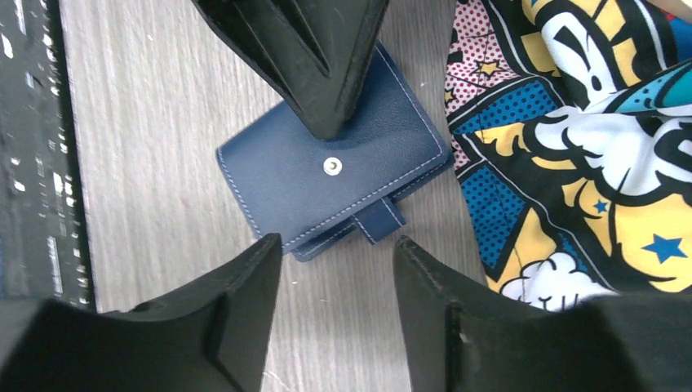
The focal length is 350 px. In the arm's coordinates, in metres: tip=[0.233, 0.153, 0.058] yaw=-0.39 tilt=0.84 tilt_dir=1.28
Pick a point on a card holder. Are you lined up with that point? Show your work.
Card holder: at (318, 189)
Going straight down, the gripper lands at: (343, 231)
Offset right in the picture ≈ -0.012 m
Offset up in the picture ≈ 0.022 m
Picture right, in the arm's axes = (cos(yaw), sin(yaw)) = (cos(-0.39), sin(-0.39)) = (0.925, -0.380)
Picture up, in the arm's axes = (-sin(yaw), cos(yaw)) = (0.380, 0.925)
Move = offset right × picture right + offset up × picture up = -0.012 × (0.925, -0.380) + 0.022 × (0.380, 0.925) = (-0.003, 0.025) m
Goal = tip + move = (0.233, 0.153) + (-0.003, 0.025) = (0.230, 0.178) m
Distance to move = √((-0.003)² + 0.025²) = 0.025 m
Lined up (within 0.02 m)? 0.025 ≥ 0.02, so no
